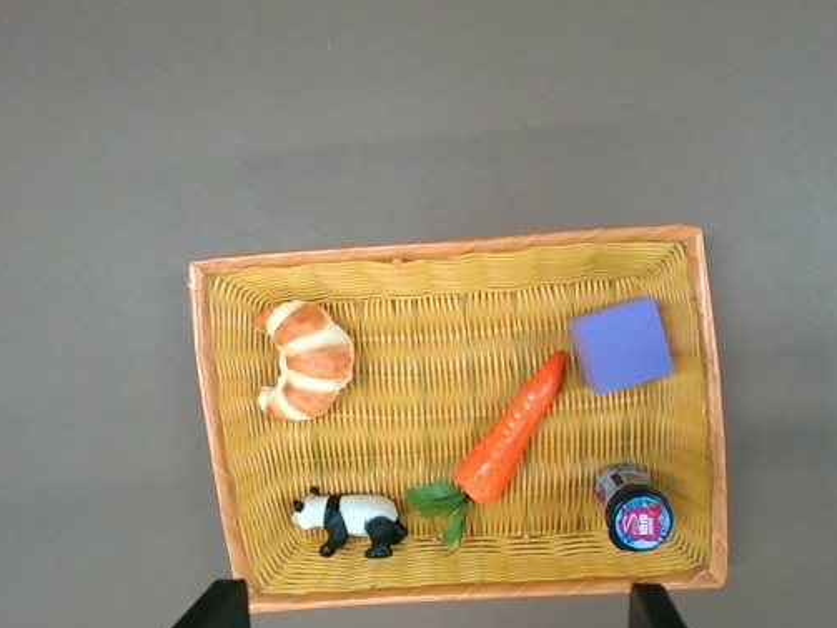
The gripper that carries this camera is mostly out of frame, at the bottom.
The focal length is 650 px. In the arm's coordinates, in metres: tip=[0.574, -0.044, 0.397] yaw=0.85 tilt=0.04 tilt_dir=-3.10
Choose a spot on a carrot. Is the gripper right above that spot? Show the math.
Carrot: pixel (508, 437)
Going straight down, the gripper lands at: (480, 420)
Gap right in the picture ≈ 0.023 m
Gap up in the picture ≈ -0.010 m
Picture right, in the arm's axes = (cos(yaw), sin(yaw)) = (cos(0.85), sin(0.85)) = (0.660, 0.751)
Picture up, in the arm's axes = (-sin(yaw), cos(yaw)) = (-0.751, 0.660)
Move = gap right * picture right + gap up * picture up = 0.023 * (0.660, 0.751) + (-0.010) * (-0.751, 0.660) = (0.023, 0.011) m
New position = tip + move = (0.574, -0.044) + (0.023, 0.011) = (0.597, -0.033) m
Length of the move = sqrt(0.023^2 + 0.011^2) = 0.025 m
Lined up (within 0.02 m)? 0.025 >= 0.02, so no
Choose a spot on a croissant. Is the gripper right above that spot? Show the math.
Croissant: pixel (305, 358)
Going straight down, the gripper lands at: (480, 420)
Gap right in the picture ≈ -0.134 m
Gap up in the picture ≈ 0.058 m
Picture right, in the arm's axes = (cos(yaw), sin(yaw)) = (cos(0.85), sin(0.85)) = (0.660, 0.751)
Picture up, in the arm's axes = (-sin(yaw), cos(yaw)) = (-0.751, 0.660)
Move = gap right * picture right + gap up * picture up = -0.134 * (0.660, 0.751) + 0.058 * (-0.751, 0.660) = (-0.132, -0.062) m
New position = tip + move = (0.574, -0.044) + (-0.132, -0.062) = (0.442, -0.106) m
Length of the move = sqrt((-0.132)^2 + (-0.062)^2) = 0.146 m
Lined up (within 0.02 m)? 0.146 >= 0.02, so no
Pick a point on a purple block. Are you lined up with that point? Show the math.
Purple block: pixel (621, 343)
Going straight down, the gripper lands at: (480, 420)
Gap right in the picture ≈ 0.110 m
Gap up in the picture ≈ 0.064 m
Picture right, in the arm's axes = (cos(yaw), sin(yaw)) = (cos(0.85), sin(0.85)) = (0.660, 0.751)
Picture up, in the arm's axes = (-sin(yaw), cos(yaw)) = (-0.751, 0.660)
Move = gap right * picture right + gap up * picture up = 0.110 * (0.660, 0.751) + 0.064 * (-0.751, 0.660) = (0.025, 0.125) m
New position = tip + move = (0.574, -0.044) + (0.025, 0.125) = (0.599, 0.081) m
Length of the move = sqrt(0.025^2 + 0.125^2) = 0.127 m
Lined up (within 0.02 m)? 0.127 >= 0.02, so no
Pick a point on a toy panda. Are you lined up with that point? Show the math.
Toy panda: pixel (350, 520)
Going straight down, the gripper lands at: (480, 420)
Gap right in the picture ≈ -0.109 m
Gap up in the picture ≈ -0.078 m
Picture right, in the arm's axes = (cos(yaw), sin(yaw)) = (cos(0.85), sin(0.85)) = (0.660, 0.751)
Picture up, in the arm's axes = (-sin(yaw), cos(yaw)) = (-0.751, 0.660)
Move = gap right * picture right + gap up * picture up = -0.109 * (0.660, 0.751) + (-0.078) * (-0.751, 0.660) = (-0.013, -0.133) m
New position = tip + move = (0.574, -0.044) + (-0.013, -0.133) = (0.561, -0.177) m
Length of the move = sqrt((-0.013)^2 + (-0.133)^2) = 0.134 m
Lined up (within 0.02 m)? 0.134 >= 0.02, so no
